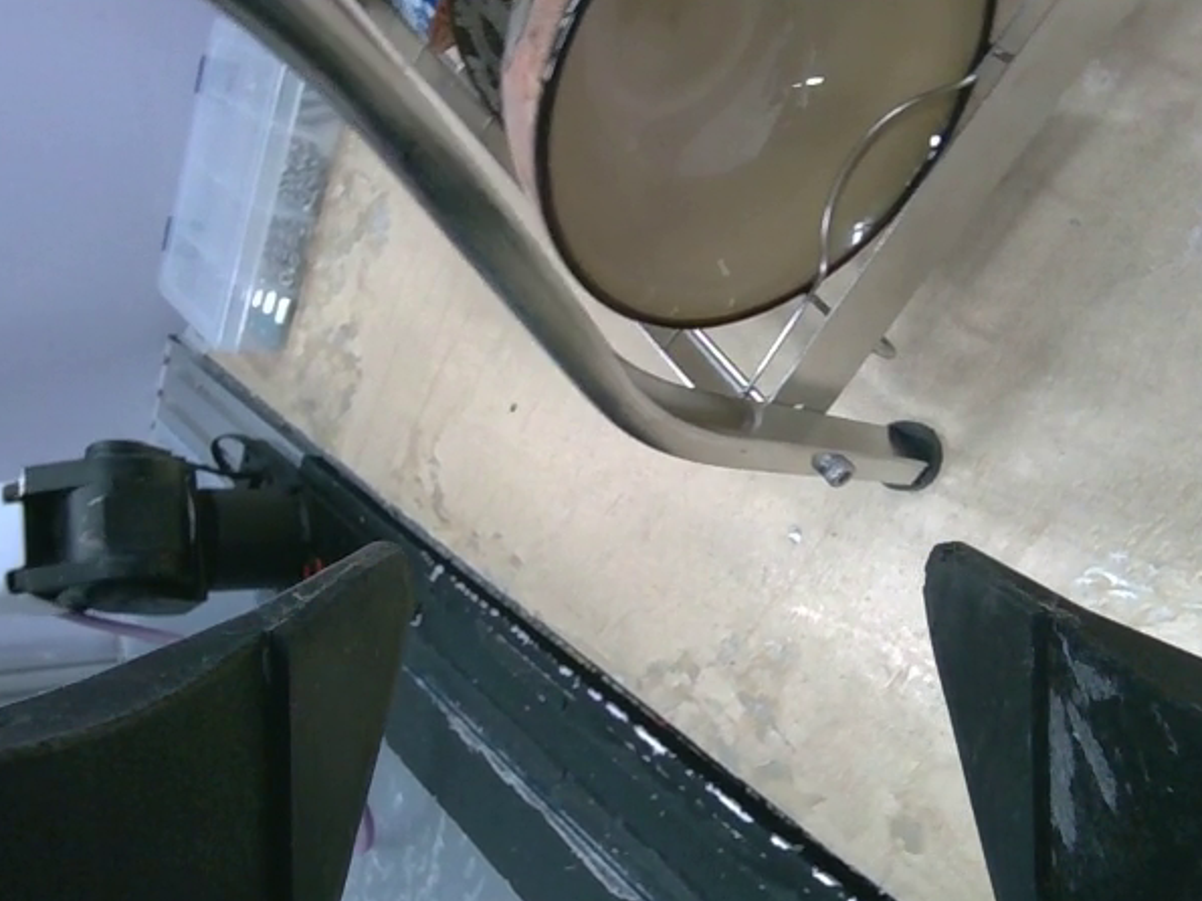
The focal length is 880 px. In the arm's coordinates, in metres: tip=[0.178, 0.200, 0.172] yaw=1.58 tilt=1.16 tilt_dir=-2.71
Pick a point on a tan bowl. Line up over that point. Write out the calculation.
Tan bowl: at (699, 81)
Where the gripper would land: (1033, 554)
Error right in the picture ≈ -0.045 m
Error up in the picture ≈ 0.127 m
Picture right, in the arm's axes = (cos(yaw), sin(yaw)) = (cos(1.58), sin(1.58)) = (-0.009, 1.000)
Picture up, in the arm's axes = (-sin(yaw), cos(yaw)) = (-1.000, -0.009)
Move = error right * picture right + error up * picture up = -0.045 * (-0.009, 1.000) + 0.127 * (-1.000, -0.009) = (-0.127, -0.046) m
Target = tip + move = (0.178, 0.200) + (-0.127, -0.046) = (0.051, 0.154) m
Length of the move = sqrt((-0.127)^2 + (-0.046)^2) = 0.135 m
Already lined up (within 0.02 m)? 0.135 >= 0.02, so no
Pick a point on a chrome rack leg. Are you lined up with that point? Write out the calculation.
Chrome rack leg: at (716, 429)
Where the gripper would land: (1033, 554)
Error right in the picture ≈ -0.025 m
Error up in the picture ≈ 0.029 m
Picture right, in the arm's axes = (cos(yaw), sin(yaw)) = (cos(1.58), sin(1.58)) = (-0.009, 1.000)
Picture up, in the arm's axes = (-sin(yaw), cos(yaw)) = (-1.000, -0.009)
Move = error right * picture right + error up * picture up = -0.025 * (-0.009, 1.000) + 0.029 * (-1.000, -0.009) = (-0.029, -0.025) m
Target = tip + move = (0.178, 0.200) + (-0.029, -0.025) = (0.149, 0.175) m
Length of the move = sqrt((-0.029)^2 + (-0.025)^2) = 0.038 m
Lined up (within 0.02 m)? 0.038 >= 0.02, so no
